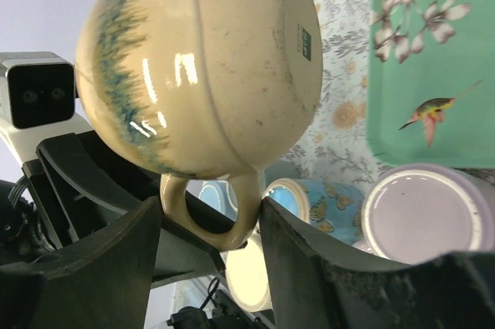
- If rows were numbered upward starting from the bottom edge, which of the cream mug seen at (x=198, y=66) or the blue mug seen at (x=325, y=202) would be in a lower-numbered row?
= the blue mug
- A vertical line sweeps across the photo from right to left. Which does it reach last, the blue mug seen at (x=325, y=202) or the cream mug seen at (x=198, y=66)?
= the cream mug
- If this photo were flipped vertically, would the blue mug seen at (x=325, y=202) appear on the left or right side of the gripper?
= right
